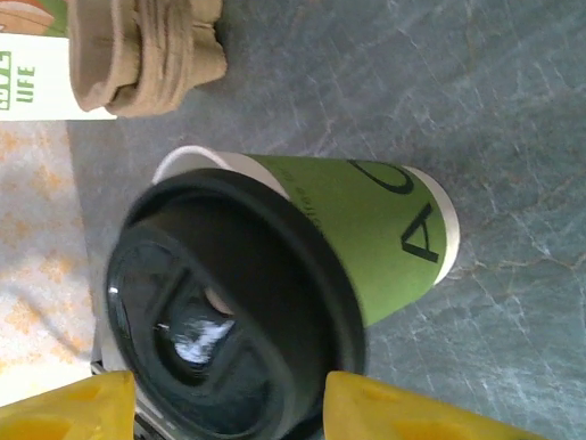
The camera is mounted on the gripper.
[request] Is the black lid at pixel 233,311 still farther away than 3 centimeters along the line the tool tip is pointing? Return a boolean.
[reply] false
